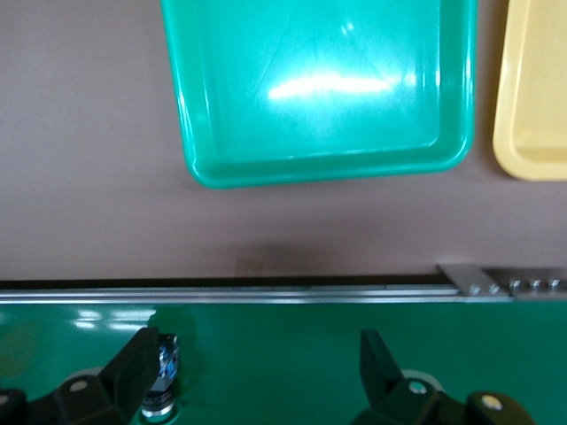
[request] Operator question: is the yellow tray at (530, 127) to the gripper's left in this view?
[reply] Nope.
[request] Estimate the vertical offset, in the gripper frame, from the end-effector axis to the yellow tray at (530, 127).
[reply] 118 mm up.
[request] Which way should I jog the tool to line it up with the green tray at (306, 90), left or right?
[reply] Right.
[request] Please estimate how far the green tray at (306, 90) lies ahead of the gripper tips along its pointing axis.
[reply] Roughly 166 mm.
